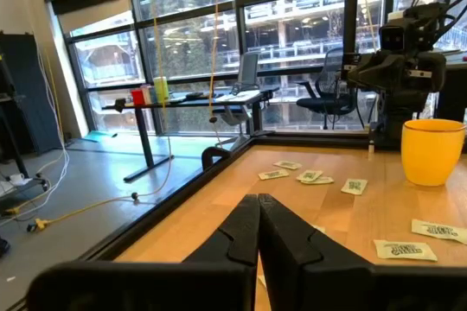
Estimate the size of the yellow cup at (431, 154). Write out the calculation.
True span: about 12.6 cm
Endpoints: (429, 186), (434, 118)
Span in pixels = sqrt((434 - 429)^2 + (186 - 118)^2) = 68 px
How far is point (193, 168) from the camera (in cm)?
309.3
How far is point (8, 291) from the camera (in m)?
1.658
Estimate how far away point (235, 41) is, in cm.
327.1
